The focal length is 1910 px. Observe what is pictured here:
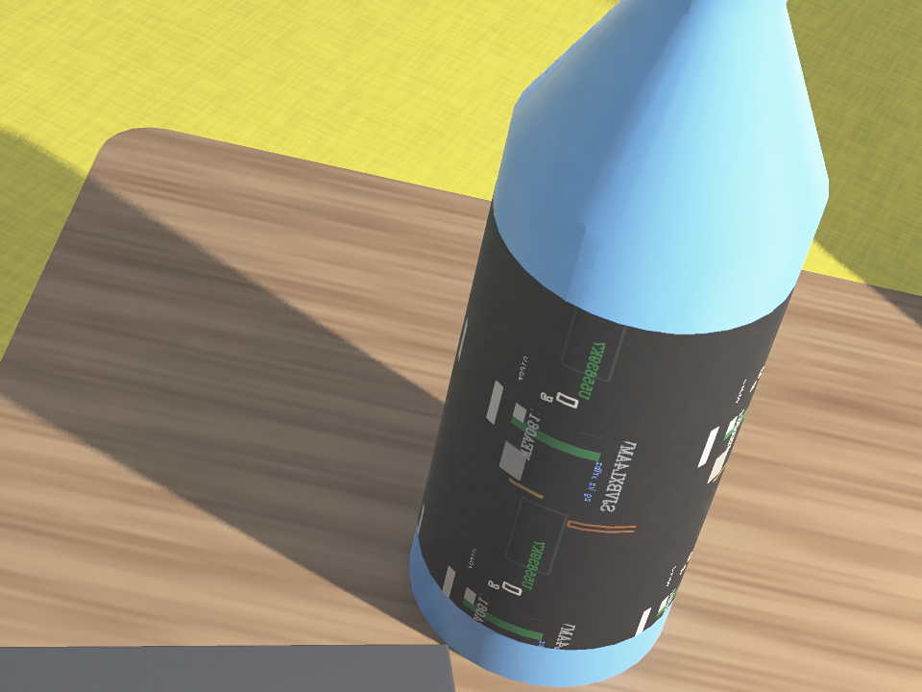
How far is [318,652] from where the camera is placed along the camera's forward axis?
1.378 feet

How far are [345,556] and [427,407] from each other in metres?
0.06

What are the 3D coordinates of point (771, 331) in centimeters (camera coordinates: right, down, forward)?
(6.6, -0.3, 40.7)

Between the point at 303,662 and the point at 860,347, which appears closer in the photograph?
the point at 303,662

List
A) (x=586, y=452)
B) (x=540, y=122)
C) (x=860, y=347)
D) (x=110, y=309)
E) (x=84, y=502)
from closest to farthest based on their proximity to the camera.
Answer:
(x=540, y=122), (x=586, y=452), (x=84, y=502), (x=110, y=309), (x=860, y=347)

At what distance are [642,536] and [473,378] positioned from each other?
2.11 inches

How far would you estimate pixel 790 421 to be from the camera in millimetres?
554

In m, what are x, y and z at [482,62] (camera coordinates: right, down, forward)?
(0.007, -0.098, 0.659)

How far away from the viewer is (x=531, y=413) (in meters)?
0.41

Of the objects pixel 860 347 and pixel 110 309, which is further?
pixel 860 347

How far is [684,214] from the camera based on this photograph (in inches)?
14.66

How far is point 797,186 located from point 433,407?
0.18 metres

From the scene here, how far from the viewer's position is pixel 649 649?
1.585 ft

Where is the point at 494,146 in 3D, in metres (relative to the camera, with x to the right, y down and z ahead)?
(0.011, -0.065, 0.626)

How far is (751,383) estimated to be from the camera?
418mm

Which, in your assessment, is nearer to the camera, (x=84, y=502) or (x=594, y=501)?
(x=594, y=501)

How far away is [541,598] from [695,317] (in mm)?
94

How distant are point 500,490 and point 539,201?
0.259 feet

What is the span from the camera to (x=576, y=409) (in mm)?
407

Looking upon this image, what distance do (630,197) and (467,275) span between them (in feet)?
0.68

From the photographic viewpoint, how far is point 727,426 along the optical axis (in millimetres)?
422

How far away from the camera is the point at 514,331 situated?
1.331 ft

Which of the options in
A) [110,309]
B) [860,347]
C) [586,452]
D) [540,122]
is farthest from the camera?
[860,347]
